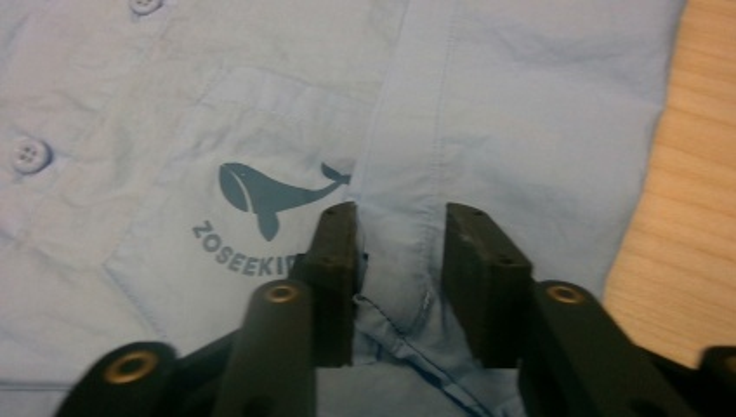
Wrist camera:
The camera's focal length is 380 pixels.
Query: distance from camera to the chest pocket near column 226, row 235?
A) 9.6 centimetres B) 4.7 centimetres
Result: A)
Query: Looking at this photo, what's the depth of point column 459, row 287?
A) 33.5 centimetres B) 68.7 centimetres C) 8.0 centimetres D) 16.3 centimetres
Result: C)
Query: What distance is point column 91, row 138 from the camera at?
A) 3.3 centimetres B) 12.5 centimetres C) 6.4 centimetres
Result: B)
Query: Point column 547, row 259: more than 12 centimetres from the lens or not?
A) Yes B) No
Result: B)
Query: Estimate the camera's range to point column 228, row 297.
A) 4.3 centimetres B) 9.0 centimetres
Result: B)
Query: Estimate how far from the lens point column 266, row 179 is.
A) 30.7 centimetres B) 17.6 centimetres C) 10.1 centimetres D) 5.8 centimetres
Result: C)
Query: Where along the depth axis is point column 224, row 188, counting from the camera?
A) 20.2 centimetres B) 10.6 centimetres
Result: B)
